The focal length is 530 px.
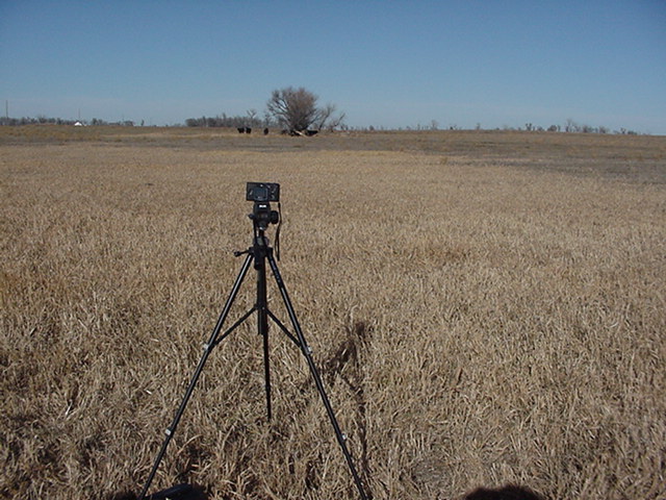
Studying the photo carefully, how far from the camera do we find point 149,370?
3670 millimetres

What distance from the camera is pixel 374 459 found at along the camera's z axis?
2.90 m

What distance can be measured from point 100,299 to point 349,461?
11.1ft

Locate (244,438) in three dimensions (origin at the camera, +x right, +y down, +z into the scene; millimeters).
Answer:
(-510, 1076, 3018)

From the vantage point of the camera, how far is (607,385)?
3617 mm

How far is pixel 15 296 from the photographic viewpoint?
4.88 m

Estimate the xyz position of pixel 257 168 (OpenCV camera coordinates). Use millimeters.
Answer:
(-3570, -3865, 24922)

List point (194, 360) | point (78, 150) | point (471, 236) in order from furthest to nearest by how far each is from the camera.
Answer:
point (78, 150)
point (471, 236)
point (194, 360)

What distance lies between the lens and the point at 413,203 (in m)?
13.2

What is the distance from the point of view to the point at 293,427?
3104 mm

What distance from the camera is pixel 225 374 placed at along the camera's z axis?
366 centimetres

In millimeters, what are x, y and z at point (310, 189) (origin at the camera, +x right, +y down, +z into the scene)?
(-694, -1887, 16328)

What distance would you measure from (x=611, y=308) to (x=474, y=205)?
8.17 metres

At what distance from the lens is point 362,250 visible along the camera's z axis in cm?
768

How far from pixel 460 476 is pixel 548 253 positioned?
218 inches

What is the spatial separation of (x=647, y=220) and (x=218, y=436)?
35.6ft

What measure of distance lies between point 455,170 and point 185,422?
2379 cm

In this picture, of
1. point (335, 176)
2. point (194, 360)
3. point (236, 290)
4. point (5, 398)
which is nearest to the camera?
point (236, 290)

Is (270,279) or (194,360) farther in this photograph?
(270,279)

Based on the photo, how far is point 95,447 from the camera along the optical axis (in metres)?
2.88

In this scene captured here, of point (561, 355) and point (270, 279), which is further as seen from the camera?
point (270, 279)

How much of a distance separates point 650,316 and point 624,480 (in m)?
2.70

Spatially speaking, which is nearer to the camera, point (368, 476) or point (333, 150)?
point (368, 476)
